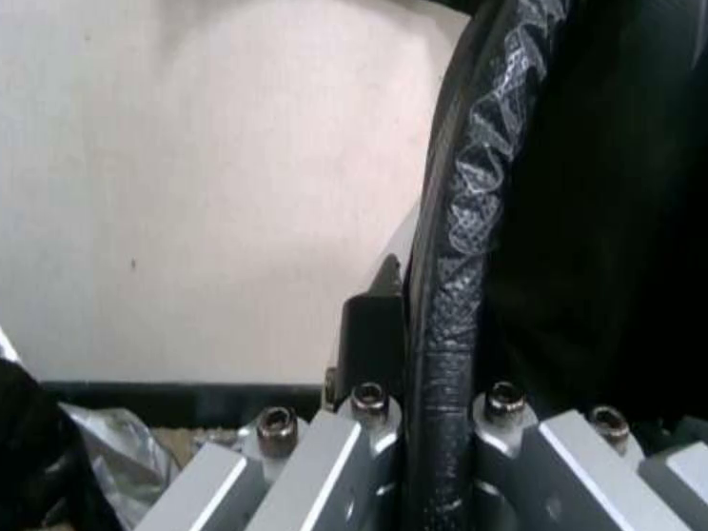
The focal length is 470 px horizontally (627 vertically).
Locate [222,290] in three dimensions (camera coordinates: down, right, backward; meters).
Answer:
(0.020, -0.137, -0.487)

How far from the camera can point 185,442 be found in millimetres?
535

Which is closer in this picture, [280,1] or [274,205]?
[280,1]

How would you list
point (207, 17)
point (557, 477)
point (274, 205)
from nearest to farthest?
point (557, 477)
point (207, 17)
point (274, 205)

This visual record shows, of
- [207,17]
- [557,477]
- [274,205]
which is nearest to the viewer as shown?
[557,477]

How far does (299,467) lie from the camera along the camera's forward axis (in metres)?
0.082

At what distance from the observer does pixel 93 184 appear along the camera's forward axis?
0.419 metres

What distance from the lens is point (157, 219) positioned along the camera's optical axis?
44.3cm

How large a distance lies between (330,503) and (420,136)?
403 mm

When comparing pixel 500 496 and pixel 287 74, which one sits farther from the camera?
pixel 287 74

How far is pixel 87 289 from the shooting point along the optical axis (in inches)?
18.11

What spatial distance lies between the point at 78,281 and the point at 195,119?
173 mm

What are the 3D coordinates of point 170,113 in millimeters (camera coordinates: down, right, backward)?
(-98, -157, -405)

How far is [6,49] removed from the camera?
0.364m

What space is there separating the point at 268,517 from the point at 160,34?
376mm

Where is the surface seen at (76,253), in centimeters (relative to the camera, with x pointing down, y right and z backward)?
(-0.8, -26.1, -44.2)

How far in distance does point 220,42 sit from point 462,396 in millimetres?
358

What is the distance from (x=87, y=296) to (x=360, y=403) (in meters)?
0.448

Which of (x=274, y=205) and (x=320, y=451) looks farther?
(x=274, y=205)

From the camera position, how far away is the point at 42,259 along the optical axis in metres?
0.439

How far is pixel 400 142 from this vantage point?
454 millimetres

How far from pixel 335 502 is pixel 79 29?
393mm

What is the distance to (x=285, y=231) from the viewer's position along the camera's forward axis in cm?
47.3
